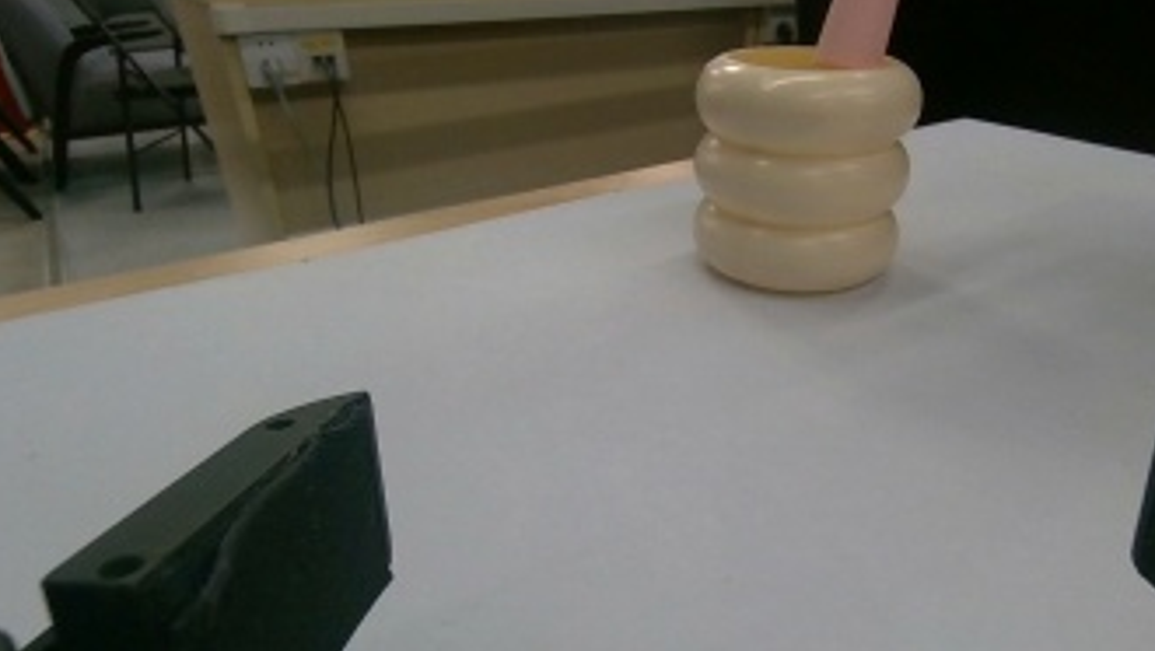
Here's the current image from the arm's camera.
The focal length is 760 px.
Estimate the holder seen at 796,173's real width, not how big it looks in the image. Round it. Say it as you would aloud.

ten centimetres

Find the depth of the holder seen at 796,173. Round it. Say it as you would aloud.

thirty-four centimetres

